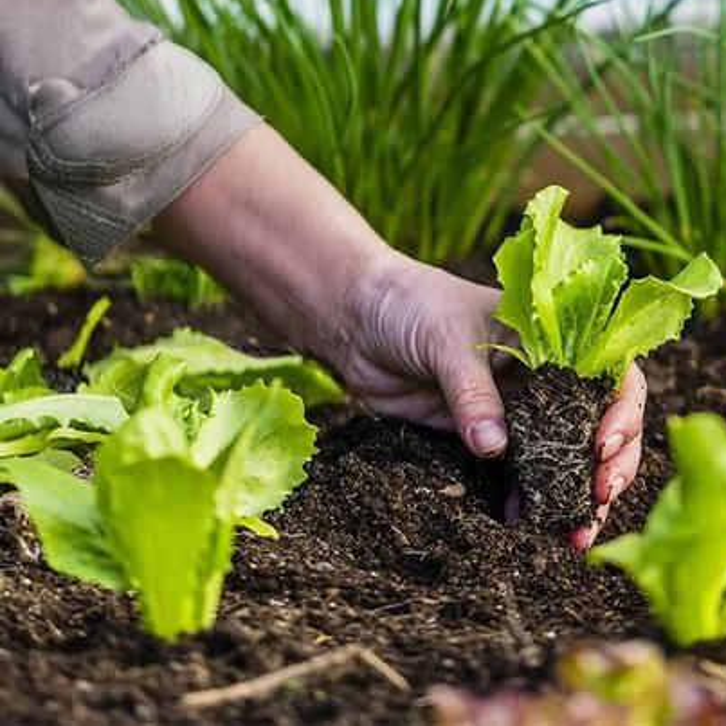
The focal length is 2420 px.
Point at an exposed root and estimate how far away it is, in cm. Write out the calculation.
Position in the image: (557, 447)
Edge pixels: (553, 532), (559, 368)
Span in the image = sqrt((559 - 553)^2 + (532 - 368)^2) = 164 px
True span: about 6.9 cm
Depth = focal length * true span / span in the image = 2420 * 6.9 / 164 = 101.8 cm
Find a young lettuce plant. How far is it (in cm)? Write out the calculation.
Position in the image: (577, 348)
Edge pixels: (548, 528), (595, 229)
Span in the image = sqrt((595 - 548)^2 + (528 - 229)^2) = 303 px
True span: about 12.7 cm
Depth = focal length * true span / span in the image = 2420 * 12.7 / 303 = 101.4 cm
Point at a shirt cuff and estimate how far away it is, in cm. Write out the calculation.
Position in the image: (127, 145)
Edge pixels: (44, 208), (218, 76)
Span in the image = sqrt((218 - 44)^2 + (208 - 76)^2) = 218 px
True span: about 10.0 cm
Depth = focal length * true span / span in the image = 2420 * 10.0 / 218 = 111.0 cm
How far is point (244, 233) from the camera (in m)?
1.124
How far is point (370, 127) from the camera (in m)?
1.356
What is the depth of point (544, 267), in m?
1.011
